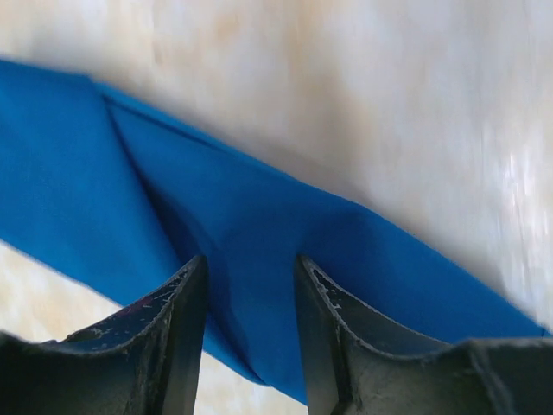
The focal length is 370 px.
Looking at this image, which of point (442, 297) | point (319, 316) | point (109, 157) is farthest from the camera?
point (109, 157)

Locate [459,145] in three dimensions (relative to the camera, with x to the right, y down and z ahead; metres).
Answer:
(0.062, -0.021, 0.130)

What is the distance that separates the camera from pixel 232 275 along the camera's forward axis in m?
0.151

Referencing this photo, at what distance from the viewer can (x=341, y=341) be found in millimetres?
70

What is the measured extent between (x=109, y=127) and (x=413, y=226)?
0.414 feet

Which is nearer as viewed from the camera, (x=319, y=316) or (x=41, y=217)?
(x=319, y=316)

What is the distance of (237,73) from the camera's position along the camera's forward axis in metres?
0.145

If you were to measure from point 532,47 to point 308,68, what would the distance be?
2.79 inches

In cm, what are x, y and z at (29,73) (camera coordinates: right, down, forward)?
(-10.6, -5.8, 15.5)

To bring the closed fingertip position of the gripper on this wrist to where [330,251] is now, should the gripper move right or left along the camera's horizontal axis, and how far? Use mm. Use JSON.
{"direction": "right", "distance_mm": 30}

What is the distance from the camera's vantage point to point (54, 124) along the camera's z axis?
0.504ft

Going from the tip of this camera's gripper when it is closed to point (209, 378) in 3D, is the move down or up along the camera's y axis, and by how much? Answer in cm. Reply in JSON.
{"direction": "down", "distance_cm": 6.1}

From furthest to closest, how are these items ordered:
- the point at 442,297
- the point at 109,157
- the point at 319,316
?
the point at 109,157, the point at 442,297, the point at 319,316

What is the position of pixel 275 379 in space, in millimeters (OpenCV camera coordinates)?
(-1, 71, 155)

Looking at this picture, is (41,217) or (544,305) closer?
(544,305)

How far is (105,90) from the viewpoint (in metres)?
0.153

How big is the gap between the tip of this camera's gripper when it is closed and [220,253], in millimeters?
13

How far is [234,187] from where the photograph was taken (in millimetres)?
143

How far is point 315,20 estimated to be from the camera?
134 millimetres

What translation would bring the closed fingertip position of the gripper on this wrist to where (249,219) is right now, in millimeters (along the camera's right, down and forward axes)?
(0, -17, -5)

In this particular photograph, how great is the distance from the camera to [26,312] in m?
0.204

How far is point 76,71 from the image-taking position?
164 mm

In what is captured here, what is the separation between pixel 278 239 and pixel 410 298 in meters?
0.052

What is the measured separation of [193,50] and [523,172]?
0.419 feet

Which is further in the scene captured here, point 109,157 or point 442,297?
point 109,157

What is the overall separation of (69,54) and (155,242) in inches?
3.73

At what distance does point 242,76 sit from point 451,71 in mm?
74
